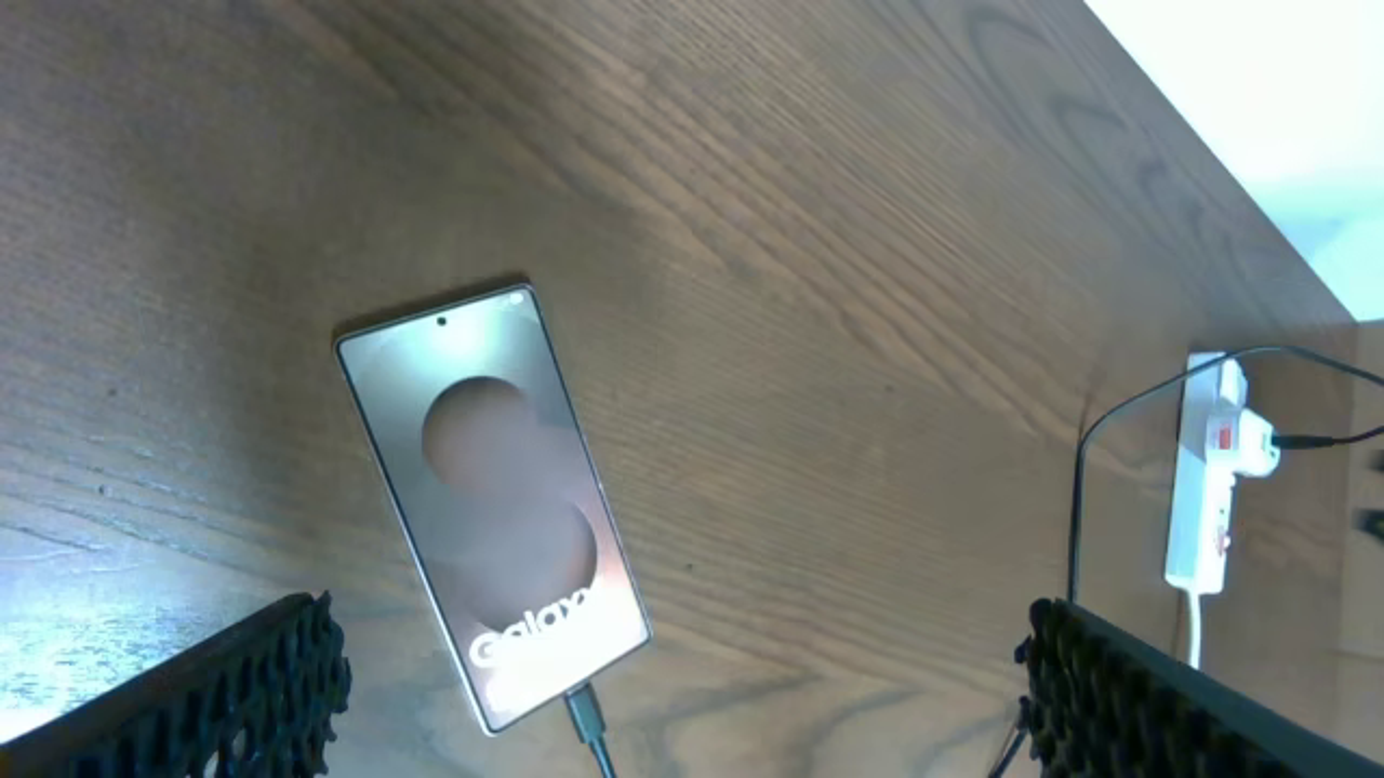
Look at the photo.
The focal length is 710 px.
Measure longest side of the phone at 455,379. (in mm) Return JSON.
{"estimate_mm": 160}
To pick up the phone at 455,379, how wide is it across? (in mm) Return JSON.
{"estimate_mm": 78}
What distance is the phone at 455,379 from the camera at? (in mm) Return JSON.
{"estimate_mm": 267}
